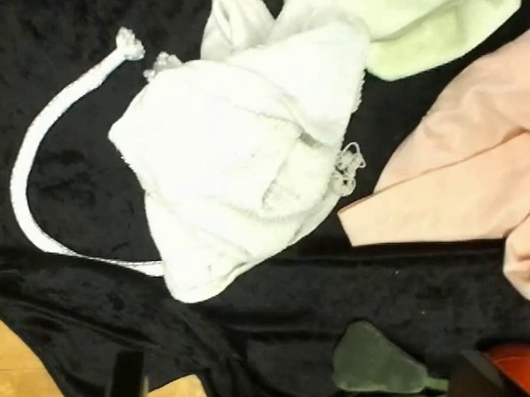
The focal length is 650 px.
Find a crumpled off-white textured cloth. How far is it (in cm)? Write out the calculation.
Pixel: (238, 158)
Edge pixels: (148, 224), (359, 18)
Size in pixels = sqrt((359 - 148)^2 + (224 - 18)^2) = 295 px
Physical size: about 22.4 cm
Distance from the camera = focal length * physical size / size in pixels = 650 * 22.4 / 295 = 49.4 cm
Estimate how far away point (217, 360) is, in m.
0.610
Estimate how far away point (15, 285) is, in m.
0.606
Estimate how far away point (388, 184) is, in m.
0.533
